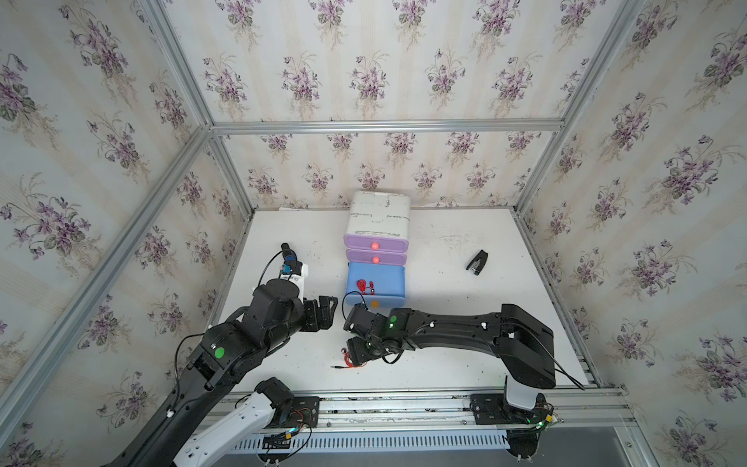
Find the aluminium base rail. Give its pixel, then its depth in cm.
(585, 410), 76.5 cm
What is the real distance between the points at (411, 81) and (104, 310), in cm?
98.1
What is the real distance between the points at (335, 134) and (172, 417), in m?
0.89
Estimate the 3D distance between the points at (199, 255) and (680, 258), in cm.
129.7
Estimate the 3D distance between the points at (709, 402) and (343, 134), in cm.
115.0
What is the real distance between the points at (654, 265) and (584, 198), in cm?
28.4
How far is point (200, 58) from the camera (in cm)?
81.5
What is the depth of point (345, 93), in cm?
91.3
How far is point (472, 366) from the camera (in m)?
0.83
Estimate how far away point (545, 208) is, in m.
1.12
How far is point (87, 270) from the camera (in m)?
0.57
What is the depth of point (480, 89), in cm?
90.4
